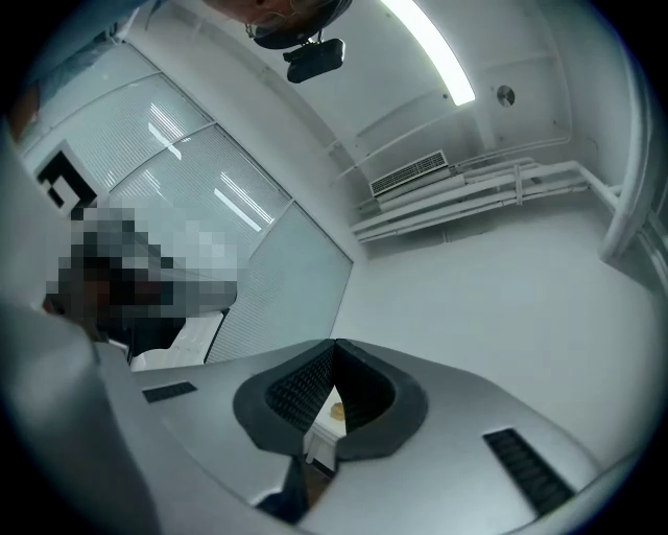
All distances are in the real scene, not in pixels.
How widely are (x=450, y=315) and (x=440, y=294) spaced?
0.773ft

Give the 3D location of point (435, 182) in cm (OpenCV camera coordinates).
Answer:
(106.3, -83.3, 141.3)

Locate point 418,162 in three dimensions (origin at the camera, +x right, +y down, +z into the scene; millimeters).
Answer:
(850, -1014, 1369)

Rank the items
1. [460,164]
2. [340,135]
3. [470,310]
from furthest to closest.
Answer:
1. [340,135]
2. [460,164]
3. [470,310]

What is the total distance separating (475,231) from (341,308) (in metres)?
1.787

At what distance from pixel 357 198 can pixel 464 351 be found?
2.355 m

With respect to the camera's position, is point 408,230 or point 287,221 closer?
point 287,221

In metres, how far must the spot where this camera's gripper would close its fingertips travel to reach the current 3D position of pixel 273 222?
1.395

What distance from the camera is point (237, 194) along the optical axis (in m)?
1.121

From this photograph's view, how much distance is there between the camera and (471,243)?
1.404 metres

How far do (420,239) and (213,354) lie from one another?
7.946 ft

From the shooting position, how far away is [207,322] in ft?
1.665

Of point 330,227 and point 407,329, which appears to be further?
point 330,227

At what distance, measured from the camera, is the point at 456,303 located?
1.199 meters

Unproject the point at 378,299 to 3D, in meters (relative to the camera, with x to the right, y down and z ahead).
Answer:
(0.512, 0.456, 1.819)

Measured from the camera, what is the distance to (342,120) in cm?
160.3

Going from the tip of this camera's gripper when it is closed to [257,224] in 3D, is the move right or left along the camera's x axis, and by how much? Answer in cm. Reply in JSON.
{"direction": "left", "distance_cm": 64.1}

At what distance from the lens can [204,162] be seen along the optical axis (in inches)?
36.27

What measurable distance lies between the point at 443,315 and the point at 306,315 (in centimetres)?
125.4

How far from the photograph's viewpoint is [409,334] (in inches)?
52.04

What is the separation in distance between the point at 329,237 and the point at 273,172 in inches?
35.77

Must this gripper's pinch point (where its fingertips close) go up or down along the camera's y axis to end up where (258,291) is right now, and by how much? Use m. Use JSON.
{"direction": "down", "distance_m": 0.178}

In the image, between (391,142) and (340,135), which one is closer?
(391,142)

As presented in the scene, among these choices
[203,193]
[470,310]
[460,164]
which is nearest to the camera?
[203,193]

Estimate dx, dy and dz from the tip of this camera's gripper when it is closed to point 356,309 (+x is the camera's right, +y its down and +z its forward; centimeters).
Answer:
(26.5, 54.4, 177.2)

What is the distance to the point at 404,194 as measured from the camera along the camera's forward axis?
5.428 feet

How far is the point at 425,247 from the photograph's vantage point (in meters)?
1.818
